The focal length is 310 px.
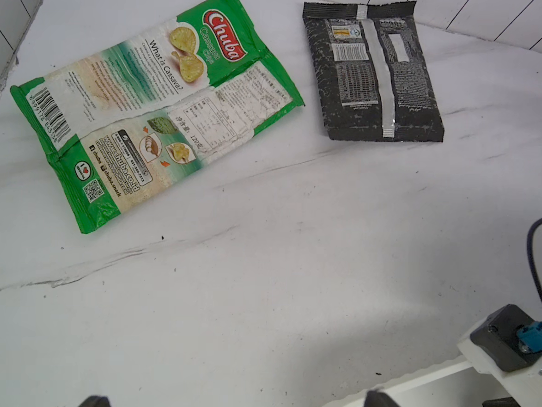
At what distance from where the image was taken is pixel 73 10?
0.374 meters

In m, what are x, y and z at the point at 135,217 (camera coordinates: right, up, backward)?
(-0.144, -0.014, -0.310)

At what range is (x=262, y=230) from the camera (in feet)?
1.117

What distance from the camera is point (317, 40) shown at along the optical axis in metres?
0.423

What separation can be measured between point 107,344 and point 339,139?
0.327 meters

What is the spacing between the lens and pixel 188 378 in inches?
10.74

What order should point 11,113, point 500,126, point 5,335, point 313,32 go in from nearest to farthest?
1. point 5,335
2. point 11,113
3. point 313,32
4. point 500,126

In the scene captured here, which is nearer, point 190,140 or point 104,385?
point 104,385

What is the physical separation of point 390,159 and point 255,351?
267 mm

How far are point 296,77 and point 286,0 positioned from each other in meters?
0.119

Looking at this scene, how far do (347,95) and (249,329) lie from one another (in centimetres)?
27.9

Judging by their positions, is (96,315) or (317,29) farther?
(317,29)

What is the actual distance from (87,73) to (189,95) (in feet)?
0.380

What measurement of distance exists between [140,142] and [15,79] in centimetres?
17.1

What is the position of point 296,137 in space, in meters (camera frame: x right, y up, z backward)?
(0.027, 0.073, -0.391)

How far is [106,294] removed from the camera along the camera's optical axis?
278 millimetres

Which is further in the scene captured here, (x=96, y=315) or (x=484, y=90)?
(x=484, y=90)

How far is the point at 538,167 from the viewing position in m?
0.457

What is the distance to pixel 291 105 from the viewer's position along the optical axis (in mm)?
388

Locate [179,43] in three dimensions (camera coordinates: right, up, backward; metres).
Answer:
(-0.113, 0.180, -0.377)

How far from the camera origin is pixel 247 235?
334 millimetres

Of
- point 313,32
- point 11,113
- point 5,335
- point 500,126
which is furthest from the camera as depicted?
point 500,126

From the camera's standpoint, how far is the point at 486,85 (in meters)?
0.488
